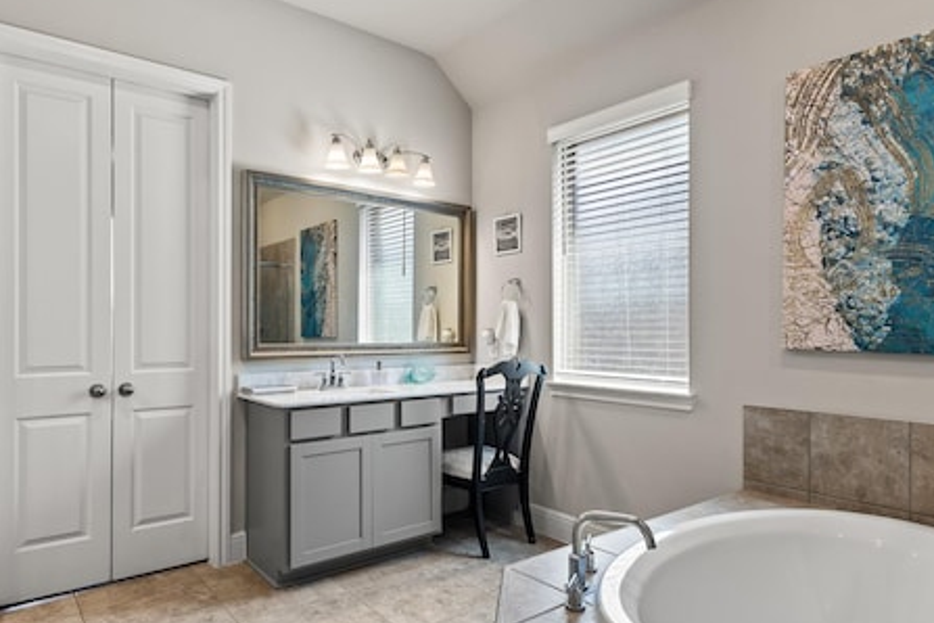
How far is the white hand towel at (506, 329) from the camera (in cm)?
351.2
